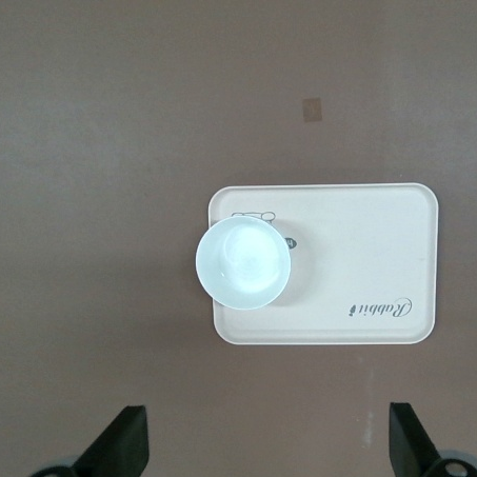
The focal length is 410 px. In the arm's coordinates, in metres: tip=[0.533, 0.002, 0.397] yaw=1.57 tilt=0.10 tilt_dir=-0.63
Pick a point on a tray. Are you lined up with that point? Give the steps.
Tray: at (378, 254)
Spot straight below the gripper: (305, 254)
Error right in the picture ~ 0.099 m
Error up in the picture ~ 0.000 m
Picture right, in the arm's axes = (cos(yaw), sin(yaw)) = (cos(1.57), sin(1.57)) = (0.001, 1.000)
Picture up, in the arm's axes = (-sin(yaw), cos(yaw)) = (-1.000, 0.001)
Move = error right * picture right + error up * picture up = 0.099 * (0.001, 1.000) + 0.000 * (-1.000, 0.001) = (0.000, 0.099) m
New position = tip + move = (0.533, 0.002) + (0.000, 0.099) = (0.533, 0.101) m
Distance to move = sqrt(0.000**2 + 0.099**2) = 0.099 m
Lined up (within 0.02 m)? 0.099 >= 0.02, so no
